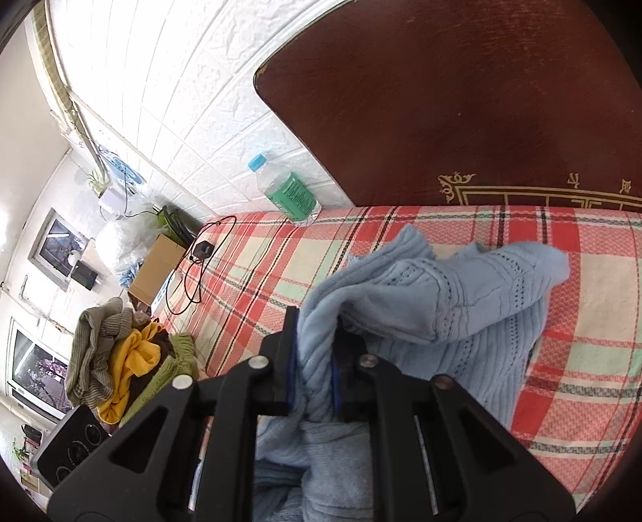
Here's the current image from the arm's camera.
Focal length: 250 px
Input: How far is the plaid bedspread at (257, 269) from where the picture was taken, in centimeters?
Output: The depth is 47.4 cm.
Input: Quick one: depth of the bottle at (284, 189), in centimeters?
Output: Somewhere near 40.3 cm.
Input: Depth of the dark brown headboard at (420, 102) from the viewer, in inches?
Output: Close to 6.8 in.
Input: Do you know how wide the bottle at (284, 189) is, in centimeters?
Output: 6.2 cm, roughly.
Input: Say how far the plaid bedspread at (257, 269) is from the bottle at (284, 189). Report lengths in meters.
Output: ~0.167 m
